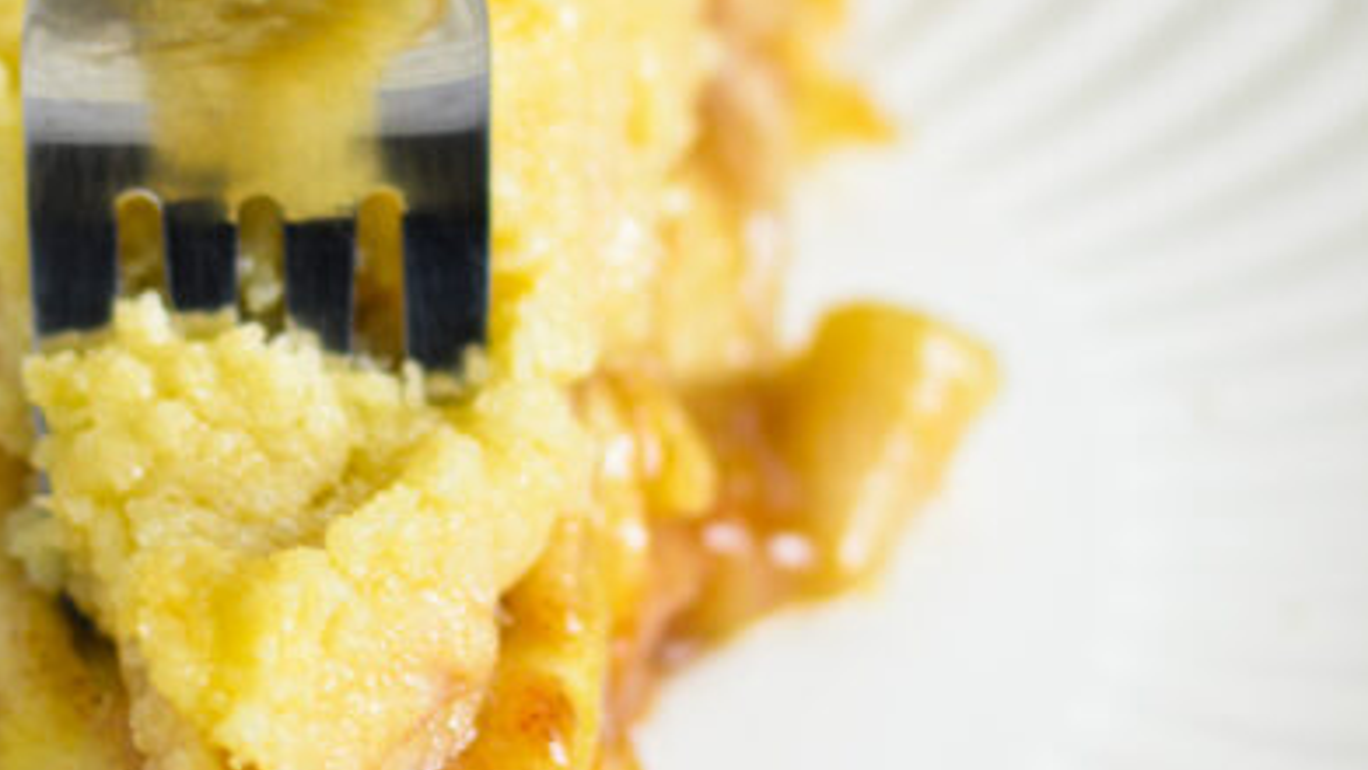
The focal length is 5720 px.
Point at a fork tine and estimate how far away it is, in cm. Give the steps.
Pixel: (446, 246)
Edges: (442, 372), (449, 131)
Apparent size = sqrt((449 - 442)**2 + (372 - 131)**2) = 241 px
True size ~ 1.4 cm
Distance = focal length * true size / apparent size = 5720 * 1.4 / 241 = 33.2 cm
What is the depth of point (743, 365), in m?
0.37
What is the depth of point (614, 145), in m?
0.35
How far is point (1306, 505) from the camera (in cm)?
36.4
